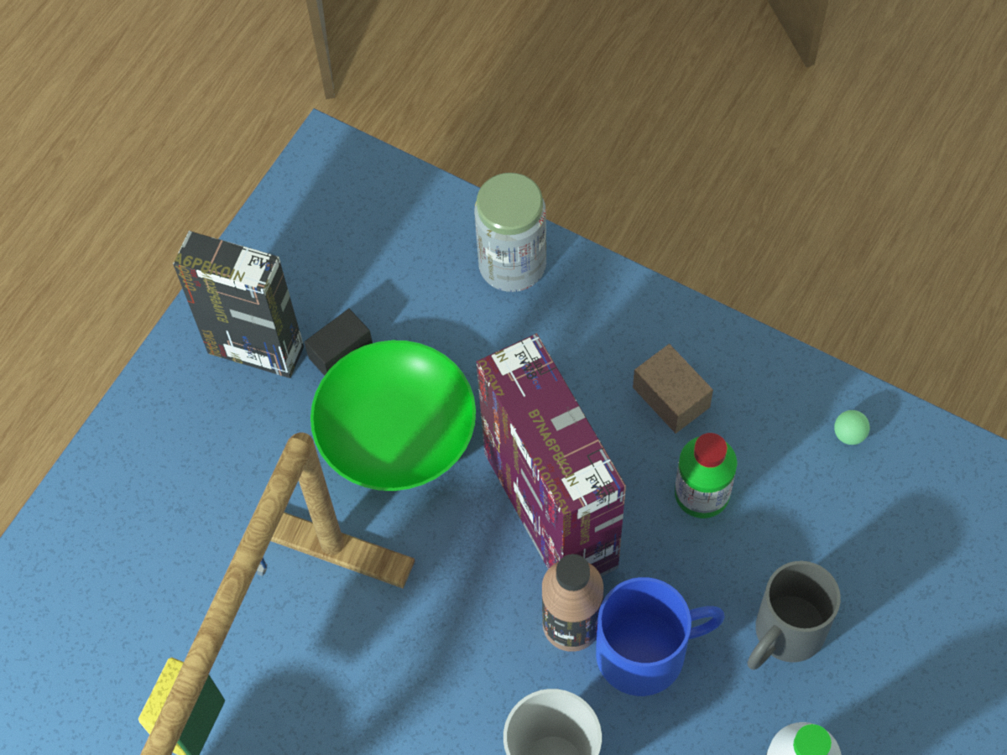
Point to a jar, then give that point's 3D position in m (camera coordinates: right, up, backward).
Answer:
(511, 231), at (0.008, 0.143, -1.783)

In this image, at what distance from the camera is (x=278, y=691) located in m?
1.716

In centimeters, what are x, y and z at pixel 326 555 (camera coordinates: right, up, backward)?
(-17.1, -17.3, -176.1)

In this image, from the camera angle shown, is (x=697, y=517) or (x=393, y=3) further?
(x=393, y=3)

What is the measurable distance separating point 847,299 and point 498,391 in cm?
107.3

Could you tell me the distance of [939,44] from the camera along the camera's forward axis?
8.997 ft

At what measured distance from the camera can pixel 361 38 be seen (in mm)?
2775

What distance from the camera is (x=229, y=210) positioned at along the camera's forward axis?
2.649 meters

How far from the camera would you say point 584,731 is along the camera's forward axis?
163.2 centimetres

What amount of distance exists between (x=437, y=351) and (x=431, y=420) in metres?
0.071

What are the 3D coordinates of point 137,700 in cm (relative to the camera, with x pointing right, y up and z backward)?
(-34.6, -30.5, -171.6)

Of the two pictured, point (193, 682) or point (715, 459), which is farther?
point (715, 459)

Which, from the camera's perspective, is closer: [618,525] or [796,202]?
[618,525]

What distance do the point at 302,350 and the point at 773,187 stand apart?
3.304ft

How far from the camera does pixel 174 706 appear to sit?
1440 millimetres

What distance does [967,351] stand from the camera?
8.261 feet

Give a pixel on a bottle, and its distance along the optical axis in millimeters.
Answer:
(571, 603), 1620 millimeters

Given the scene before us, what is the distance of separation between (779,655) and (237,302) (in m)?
0.612

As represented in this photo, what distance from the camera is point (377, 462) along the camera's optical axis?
1.811 metres
